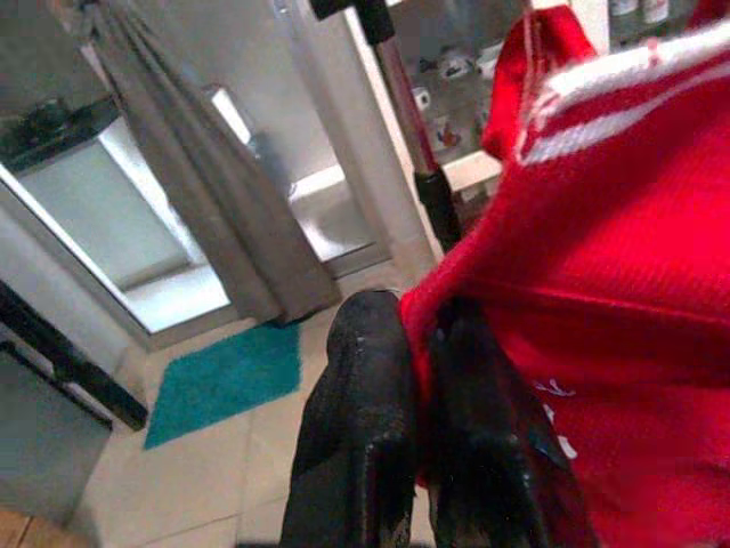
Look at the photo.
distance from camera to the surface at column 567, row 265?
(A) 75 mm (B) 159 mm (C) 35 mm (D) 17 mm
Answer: A
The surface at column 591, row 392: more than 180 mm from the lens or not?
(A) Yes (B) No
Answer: B
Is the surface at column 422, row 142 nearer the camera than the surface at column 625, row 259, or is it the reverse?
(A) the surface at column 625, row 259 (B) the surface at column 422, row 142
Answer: A
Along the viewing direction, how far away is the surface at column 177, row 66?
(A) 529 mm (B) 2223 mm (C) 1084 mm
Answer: C
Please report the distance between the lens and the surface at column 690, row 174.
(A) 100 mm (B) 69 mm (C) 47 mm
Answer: B
